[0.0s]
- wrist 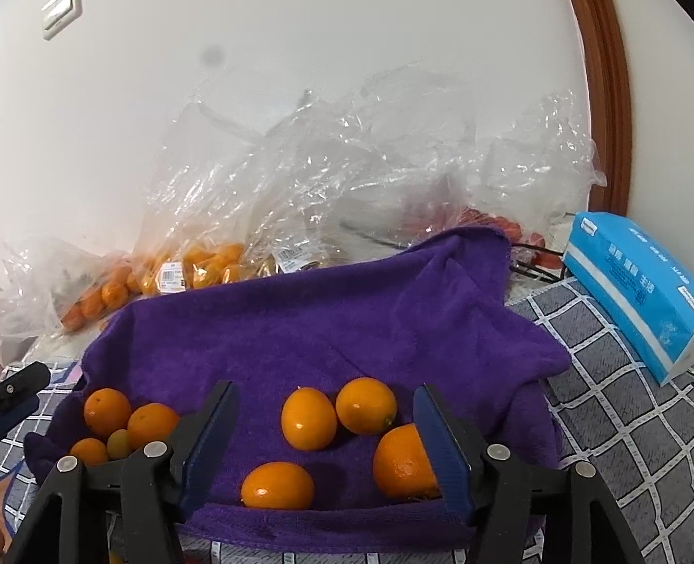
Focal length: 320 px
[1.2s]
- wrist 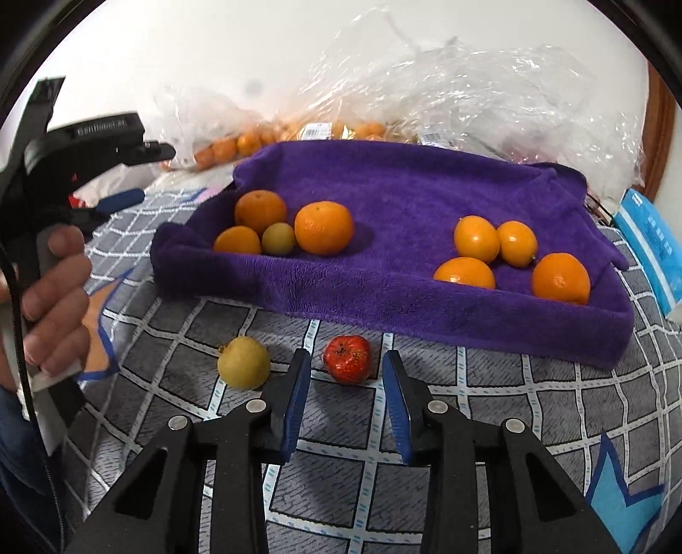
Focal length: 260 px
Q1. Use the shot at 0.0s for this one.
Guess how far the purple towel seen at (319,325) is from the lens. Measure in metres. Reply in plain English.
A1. The purple towel seen at (319,325) sits about 0.262 m away.

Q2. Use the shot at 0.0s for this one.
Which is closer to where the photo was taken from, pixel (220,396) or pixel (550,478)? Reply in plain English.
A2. The nearer one is pixel (550,478).

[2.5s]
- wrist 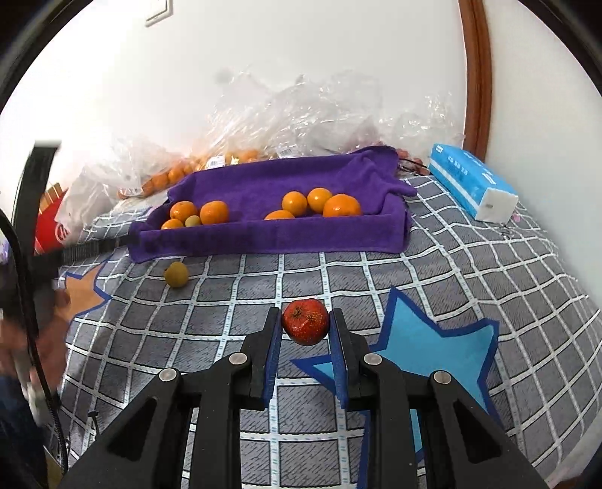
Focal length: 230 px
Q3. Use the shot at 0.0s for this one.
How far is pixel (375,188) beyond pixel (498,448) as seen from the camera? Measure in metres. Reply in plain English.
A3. 0.198 m farther.

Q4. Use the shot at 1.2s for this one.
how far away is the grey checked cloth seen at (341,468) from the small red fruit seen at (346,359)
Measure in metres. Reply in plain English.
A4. roughly 0.051 m

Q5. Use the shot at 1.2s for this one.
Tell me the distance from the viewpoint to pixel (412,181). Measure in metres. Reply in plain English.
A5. Estimated at 0.249 m.

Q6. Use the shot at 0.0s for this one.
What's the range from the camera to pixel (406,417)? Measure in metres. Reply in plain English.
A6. 0.175 m, roughly.

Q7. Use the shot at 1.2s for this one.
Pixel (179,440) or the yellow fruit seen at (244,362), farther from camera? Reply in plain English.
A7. Probably the yellow fruit seen at (244,362).

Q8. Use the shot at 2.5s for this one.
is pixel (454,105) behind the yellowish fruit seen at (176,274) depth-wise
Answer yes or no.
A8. Yes

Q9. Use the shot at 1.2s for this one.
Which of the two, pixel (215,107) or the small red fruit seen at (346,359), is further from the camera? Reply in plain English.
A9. Pixel (215,107), by depth.

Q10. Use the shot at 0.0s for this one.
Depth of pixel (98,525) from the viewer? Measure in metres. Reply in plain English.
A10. That's 0.044 m.

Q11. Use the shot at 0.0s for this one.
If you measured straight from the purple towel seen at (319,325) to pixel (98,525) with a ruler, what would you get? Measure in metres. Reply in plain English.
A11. roughly 0.223 m

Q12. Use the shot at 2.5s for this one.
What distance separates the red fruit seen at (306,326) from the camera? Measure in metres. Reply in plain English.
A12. The depth is 0.104 m.

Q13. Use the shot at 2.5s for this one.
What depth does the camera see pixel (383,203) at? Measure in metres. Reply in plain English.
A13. Looks like 0.262 m.

